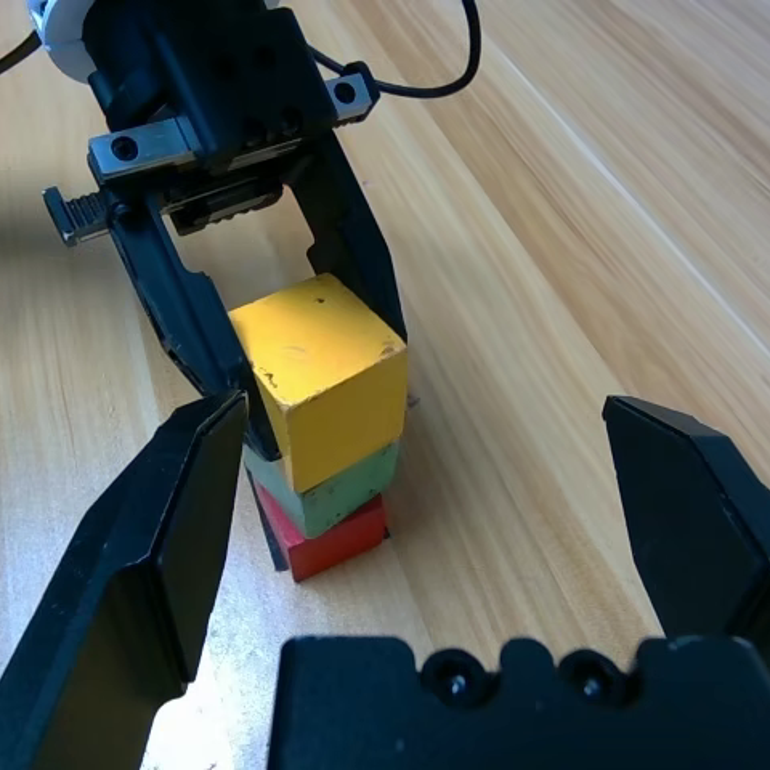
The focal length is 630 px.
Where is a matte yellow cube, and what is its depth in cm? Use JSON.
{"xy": [326, 360], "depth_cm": 17.7}
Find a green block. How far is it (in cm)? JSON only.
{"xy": [315, 509], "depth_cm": 21.1}
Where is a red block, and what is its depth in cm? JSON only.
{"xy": [358, 533], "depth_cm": 24.5}
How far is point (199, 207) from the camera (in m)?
0.197
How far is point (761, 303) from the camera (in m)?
0.343
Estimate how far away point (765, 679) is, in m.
0.059
